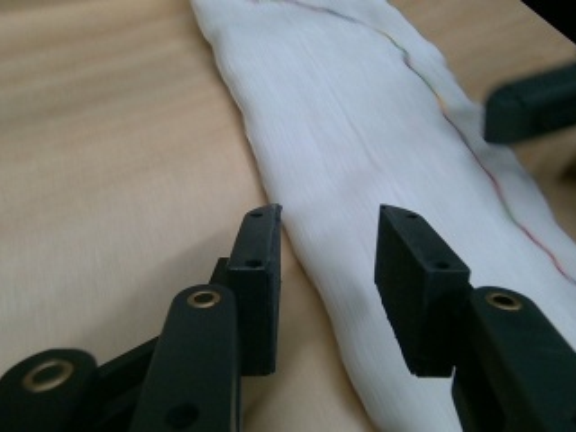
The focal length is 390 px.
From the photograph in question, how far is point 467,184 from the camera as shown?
0.595 ft

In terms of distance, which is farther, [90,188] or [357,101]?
[357,101]

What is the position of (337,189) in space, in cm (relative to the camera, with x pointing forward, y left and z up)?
(14.5, -1.8, 1.0)

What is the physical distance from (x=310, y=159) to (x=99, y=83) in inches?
3.17

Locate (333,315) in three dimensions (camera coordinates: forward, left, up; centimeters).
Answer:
(12.0, -1.4, -3.1)

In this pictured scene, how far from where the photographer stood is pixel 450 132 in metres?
0.20

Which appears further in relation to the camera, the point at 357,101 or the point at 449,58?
the point at 449,58

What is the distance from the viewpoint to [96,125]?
0.13 meters

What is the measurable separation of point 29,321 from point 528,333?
0.346 feet

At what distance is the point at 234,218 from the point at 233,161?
0.02 metres

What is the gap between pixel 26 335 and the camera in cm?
9.3

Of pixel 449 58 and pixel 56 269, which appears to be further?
pixel 449 58

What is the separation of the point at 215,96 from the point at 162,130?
29 millimetres

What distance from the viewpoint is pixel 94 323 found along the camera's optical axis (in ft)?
0.33

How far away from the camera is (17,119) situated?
12.1 cm

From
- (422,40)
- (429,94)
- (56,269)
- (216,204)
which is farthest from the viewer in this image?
(422,40)

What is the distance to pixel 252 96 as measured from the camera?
0.16 meters

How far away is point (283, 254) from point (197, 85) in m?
0.08

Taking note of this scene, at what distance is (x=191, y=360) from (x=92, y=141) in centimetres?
10.0

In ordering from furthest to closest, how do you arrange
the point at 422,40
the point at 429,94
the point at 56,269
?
the point at 422,40 > the point at 429,94 > the point at 56,269

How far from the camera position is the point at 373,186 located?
0.510 ft

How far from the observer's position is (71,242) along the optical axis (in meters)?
0.11

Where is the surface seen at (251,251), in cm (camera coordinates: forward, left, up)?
(7.7, 0.7, -0.7)
